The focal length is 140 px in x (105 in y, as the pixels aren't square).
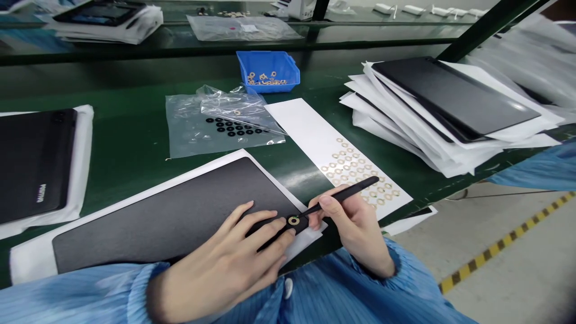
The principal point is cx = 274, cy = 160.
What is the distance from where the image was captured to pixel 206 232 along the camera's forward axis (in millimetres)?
164

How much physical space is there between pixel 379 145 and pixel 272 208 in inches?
10.59

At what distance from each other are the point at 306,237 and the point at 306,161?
0.143 metres

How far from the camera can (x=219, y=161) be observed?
0.218 meters

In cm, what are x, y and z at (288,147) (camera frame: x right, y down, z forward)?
(2.5, -3.2, 25.3)

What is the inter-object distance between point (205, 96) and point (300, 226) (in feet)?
1.140

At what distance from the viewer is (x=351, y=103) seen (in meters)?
0.292

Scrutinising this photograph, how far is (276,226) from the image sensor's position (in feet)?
0.475

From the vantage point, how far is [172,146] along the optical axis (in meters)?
0.234

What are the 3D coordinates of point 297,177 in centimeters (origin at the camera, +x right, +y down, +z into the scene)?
(3.7, 3.5, 22.7)

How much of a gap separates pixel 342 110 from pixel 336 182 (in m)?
0.226

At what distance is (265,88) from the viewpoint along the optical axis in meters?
0.330

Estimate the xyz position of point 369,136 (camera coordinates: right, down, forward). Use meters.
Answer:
(0.195, -0.066, 0.286)

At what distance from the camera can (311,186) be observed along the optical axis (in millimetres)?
220

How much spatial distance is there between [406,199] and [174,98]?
0.494 metres

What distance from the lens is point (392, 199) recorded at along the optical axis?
221 millimetres

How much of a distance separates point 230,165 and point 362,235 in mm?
192

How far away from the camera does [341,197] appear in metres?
0.170
